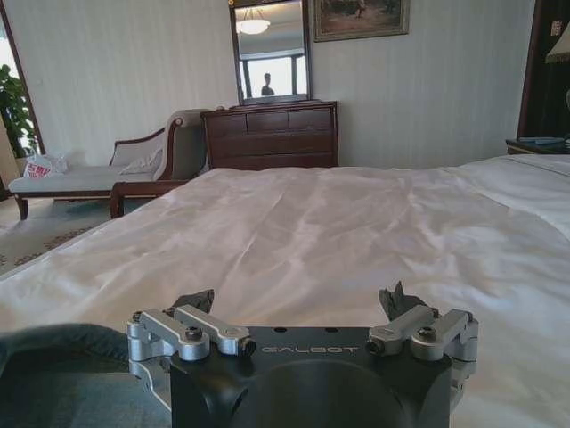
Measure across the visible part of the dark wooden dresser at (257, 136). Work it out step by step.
Physical span ≈ 112.6 cm
Edges: (206, 138), (336, 133)
Span in pixels = sqrt((336 - 206)^2 + (138 - 133)^2) = 130 px
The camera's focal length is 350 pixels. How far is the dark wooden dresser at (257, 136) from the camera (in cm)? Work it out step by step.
Distance = focal length * physical span / span in pixels = 350 * 112.6 / 130 = 303.2 cm
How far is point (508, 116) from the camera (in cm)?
301.7
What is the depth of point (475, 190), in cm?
107.8
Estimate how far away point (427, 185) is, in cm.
118.1
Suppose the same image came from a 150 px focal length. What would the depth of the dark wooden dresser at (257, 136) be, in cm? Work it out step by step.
Distance = focal length * physical span / span in pixels = 150 * 112.6 / 130 = 129.9 cm
